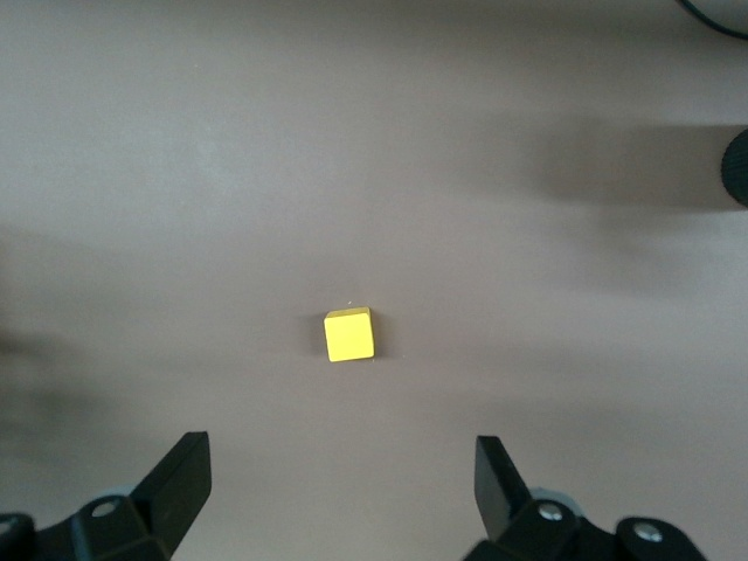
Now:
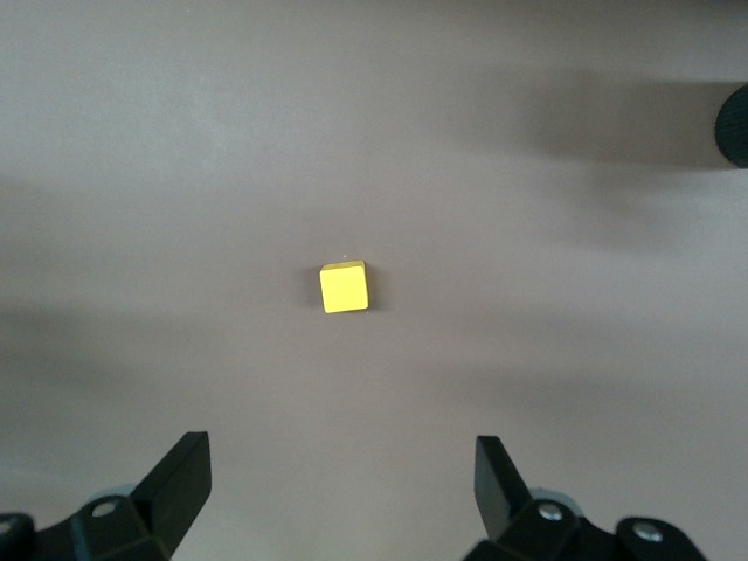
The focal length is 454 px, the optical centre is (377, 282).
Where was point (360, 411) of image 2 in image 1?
[366, 464]
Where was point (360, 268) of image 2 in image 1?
[365, 314]
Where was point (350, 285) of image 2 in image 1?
[355, 333]
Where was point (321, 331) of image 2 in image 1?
[326, 379]
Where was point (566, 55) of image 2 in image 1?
[567, 101]
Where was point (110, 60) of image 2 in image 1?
[119, 112]
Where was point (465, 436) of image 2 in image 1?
hidden
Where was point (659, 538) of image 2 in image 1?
on the gripper
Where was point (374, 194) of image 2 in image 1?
[379, 240]
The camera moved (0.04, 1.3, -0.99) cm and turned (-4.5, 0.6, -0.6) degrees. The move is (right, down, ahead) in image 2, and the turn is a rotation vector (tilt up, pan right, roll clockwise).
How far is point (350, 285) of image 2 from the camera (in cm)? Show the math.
Match in image 1: (355, 333)
Lens distortion: small
With the camera's turn undone = (355, 333) rotated by (4.5, -0.6, 0.6) degrees = (350, 297)
Parallax in y = 297 - 285 = 12 px
Pixels from centre = 297 - 282 = 15 px
Depth = (focal length * move down - pixels from centre * move ahead) / parallax = (454 * 1.3 - 15 * (-0.99)) / 12 = (590.2 - (-14.85)) / 12 = 605.05 / 12 = 50.4 cm
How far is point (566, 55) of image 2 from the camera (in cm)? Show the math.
Match in image 1: (567, 101)
Lens distortion: small
With the camera's turn undone = (567, 101) rotated by (4.5, -0.6, 0.6) degrees = (570, 61)
Parallax in y = 61 - 55 = 6 px, too small to triangulate
Estimated depth: about 50.8 cm
